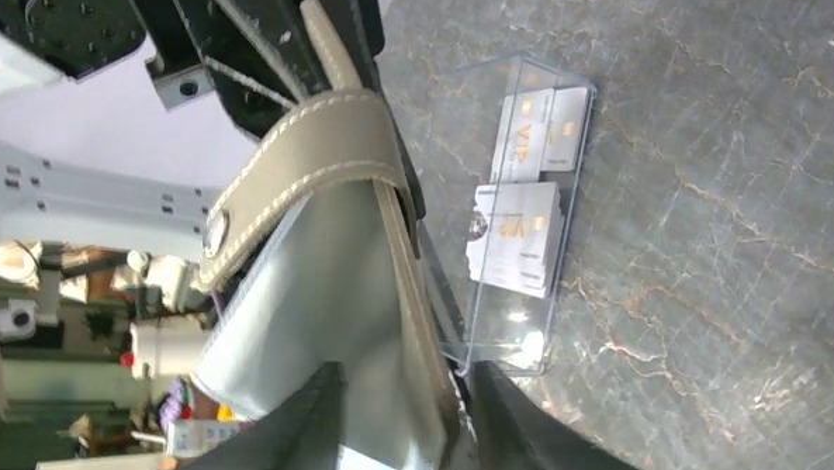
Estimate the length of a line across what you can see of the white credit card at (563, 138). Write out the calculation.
Actual span ≈ 5.4 cm
Edges: (558, 171), (572, 88)
Span in pixels = √((572 - 558)² + (171 - 88)²) = 84 px
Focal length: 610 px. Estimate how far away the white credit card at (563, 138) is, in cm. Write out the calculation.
Distance from the camera = focal length · actual span / span in pixels = 610 · 5.4 / 84 = 39.2 cm
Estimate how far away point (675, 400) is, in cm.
31.7
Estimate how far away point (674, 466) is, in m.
0.31
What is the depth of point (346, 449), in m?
0.14
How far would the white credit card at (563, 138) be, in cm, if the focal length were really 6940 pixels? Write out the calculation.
Distance from the camera = focal length · actual span / span in pixels = 6940 · 5.4 / 84 = 446.1 cm
